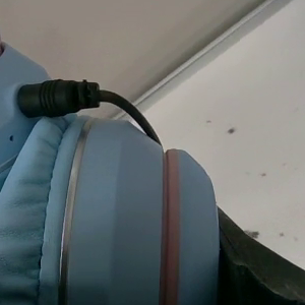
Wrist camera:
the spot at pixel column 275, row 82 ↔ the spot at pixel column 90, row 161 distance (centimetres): 56.6
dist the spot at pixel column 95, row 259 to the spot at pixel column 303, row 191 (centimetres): 50.6
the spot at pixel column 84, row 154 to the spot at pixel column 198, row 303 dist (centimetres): 4.3
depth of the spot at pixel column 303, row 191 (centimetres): 53.9
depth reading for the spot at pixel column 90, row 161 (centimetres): 9.4
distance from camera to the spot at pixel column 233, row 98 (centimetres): 66.0
